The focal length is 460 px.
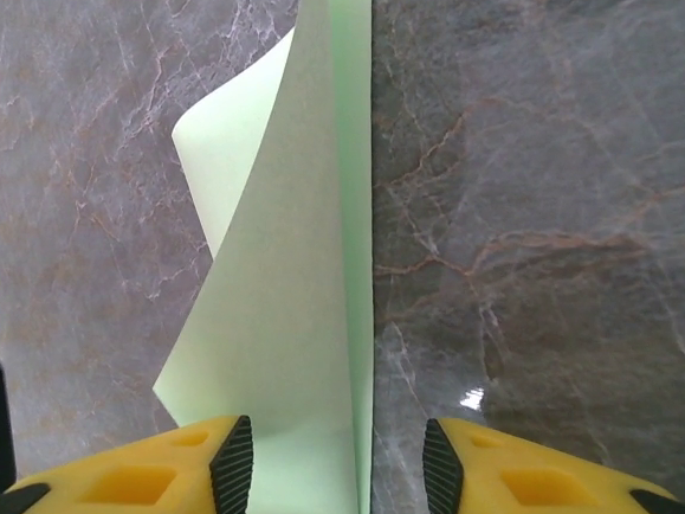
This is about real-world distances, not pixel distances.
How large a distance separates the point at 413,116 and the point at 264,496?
0.104 metres

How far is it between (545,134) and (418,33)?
0.034 m

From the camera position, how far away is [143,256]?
7.42 inches

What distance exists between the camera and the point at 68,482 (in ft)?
0.208

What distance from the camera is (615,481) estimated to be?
0.065 metres

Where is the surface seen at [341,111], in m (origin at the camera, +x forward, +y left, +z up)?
(0.106, 0.000, 0.033)

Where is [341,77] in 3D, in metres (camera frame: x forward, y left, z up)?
(0.105, 0.000, 0.040)

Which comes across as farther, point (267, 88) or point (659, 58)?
point (267, 88)

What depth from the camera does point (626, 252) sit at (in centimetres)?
7.6

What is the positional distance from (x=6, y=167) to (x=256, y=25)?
25.9 centimetres

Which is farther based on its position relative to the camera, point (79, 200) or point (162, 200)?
point (79, 200)

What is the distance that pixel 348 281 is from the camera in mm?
113

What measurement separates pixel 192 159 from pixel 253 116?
0.115 feet

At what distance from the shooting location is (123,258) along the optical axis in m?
0.202

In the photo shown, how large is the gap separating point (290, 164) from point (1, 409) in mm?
101

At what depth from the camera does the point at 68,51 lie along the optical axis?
203mm

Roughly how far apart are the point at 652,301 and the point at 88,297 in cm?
24.6

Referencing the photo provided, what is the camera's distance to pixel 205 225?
6.00 inches

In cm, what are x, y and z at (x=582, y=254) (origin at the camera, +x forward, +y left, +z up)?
(8.0, -4.2, 0.1)

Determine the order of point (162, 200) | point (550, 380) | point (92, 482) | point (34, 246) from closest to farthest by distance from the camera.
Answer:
point (92, 482), point (550, 380), point (162, 200), point (34, 246)

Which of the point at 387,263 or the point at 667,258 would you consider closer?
the point at 667,258

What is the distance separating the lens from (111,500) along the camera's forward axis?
0.067 m

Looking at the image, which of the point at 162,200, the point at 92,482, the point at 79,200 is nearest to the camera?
the point at 92,482
